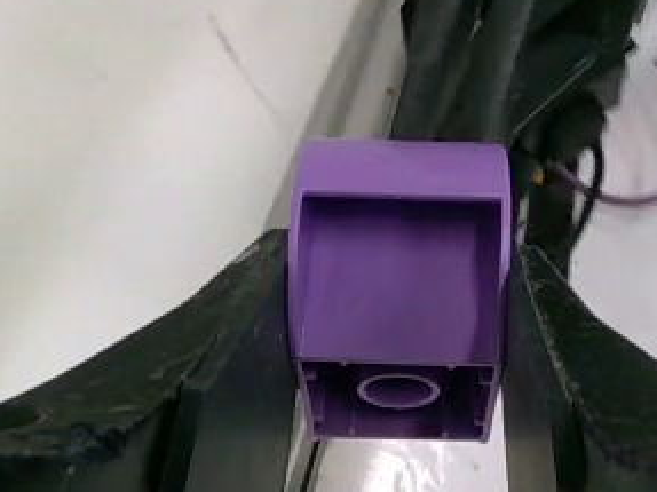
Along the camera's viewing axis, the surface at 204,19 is 581 mm out.
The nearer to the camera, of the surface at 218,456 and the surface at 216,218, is the surface at 218,456.
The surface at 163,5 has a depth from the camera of 574 mm.
